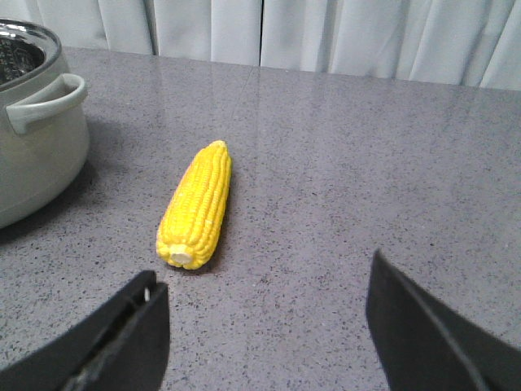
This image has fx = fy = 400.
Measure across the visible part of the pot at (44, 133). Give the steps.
Real size: about 18.1 cm
Edges: (44, 28), (44, 204)
Size in the image = 204 - 28 = 176 px
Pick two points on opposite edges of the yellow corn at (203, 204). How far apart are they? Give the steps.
Real size: about 4.7 cm
Edges: (173, 197), (224, 209)
Size in the image = sqrt((224 - 173)^2 + (209 - 197)^2) = 52 px
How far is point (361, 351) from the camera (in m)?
0.294
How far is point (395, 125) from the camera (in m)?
0.580
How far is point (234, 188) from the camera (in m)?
0.442
